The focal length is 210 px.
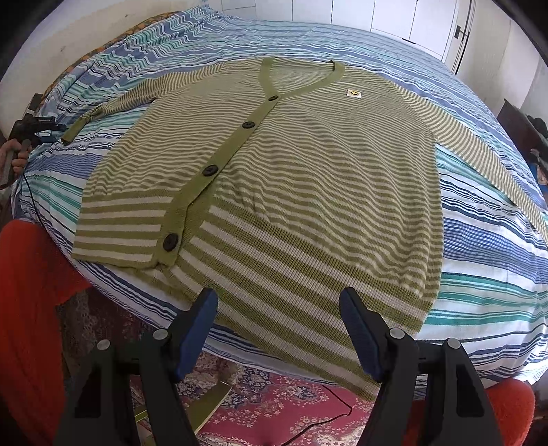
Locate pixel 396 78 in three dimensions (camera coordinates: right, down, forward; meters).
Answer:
(0.288, -0.353, 0.360)

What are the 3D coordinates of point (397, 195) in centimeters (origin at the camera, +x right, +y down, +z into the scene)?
(11.5, -2.7, 17.5)

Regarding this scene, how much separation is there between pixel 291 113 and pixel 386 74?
0.34 meters

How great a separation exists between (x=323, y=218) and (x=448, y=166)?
0.723 feet

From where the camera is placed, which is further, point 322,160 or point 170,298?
point 322,160

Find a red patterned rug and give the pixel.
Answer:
(274, 409)

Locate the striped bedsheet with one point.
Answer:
(481, 247)

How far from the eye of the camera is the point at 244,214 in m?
0.16

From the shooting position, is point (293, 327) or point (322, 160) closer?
point (293, 327)

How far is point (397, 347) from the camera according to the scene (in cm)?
5.8

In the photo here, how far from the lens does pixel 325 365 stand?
0.362 ft

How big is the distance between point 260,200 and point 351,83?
32.3cm

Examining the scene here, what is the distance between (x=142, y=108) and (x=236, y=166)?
1.082ft

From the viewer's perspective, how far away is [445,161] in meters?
0.22

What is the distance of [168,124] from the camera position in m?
0.26

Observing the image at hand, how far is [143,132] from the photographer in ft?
0.85

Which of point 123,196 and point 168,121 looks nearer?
point 123,196

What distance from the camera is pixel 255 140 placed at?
0.22m

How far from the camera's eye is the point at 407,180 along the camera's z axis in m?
0.19
